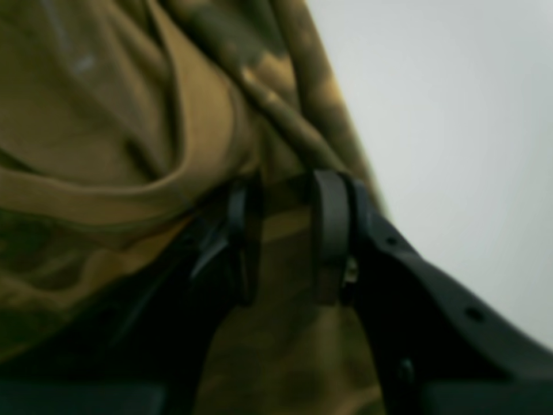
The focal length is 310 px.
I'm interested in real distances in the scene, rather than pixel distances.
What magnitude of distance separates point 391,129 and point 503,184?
4.8 cm

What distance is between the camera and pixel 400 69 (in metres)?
0.107

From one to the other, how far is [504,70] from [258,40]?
8.3 centimetres

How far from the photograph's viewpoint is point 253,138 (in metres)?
0.116

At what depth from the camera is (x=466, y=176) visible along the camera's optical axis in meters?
0.116

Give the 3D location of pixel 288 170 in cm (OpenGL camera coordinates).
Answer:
(0.5, 1.4, -11.7)

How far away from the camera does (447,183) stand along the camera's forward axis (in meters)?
0.118

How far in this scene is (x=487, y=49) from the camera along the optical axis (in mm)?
99

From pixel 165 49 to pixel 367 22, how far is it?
0.225ft

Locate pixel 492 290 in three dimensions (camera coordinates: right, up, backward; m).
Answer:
(0.096, -0.037, -0.132)

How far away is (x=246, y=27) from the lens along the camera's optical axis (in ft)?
0.351

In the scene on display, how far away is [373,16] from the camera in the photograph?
10.3 centimetres

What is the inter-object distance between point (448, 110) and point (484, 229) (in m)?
0.051

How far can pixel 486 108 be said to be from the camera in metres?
0.105

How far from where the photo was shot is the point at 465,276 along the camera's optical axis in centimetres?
13.2

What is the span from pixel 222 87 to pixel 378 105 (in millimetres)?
56

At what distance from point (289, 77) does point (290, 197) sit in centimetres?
4.3

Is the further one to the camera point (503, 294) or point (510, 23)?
point (503, 294)

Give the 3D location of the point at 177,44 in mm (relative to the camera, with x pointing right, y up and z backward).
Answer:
(-33, 54, -107)
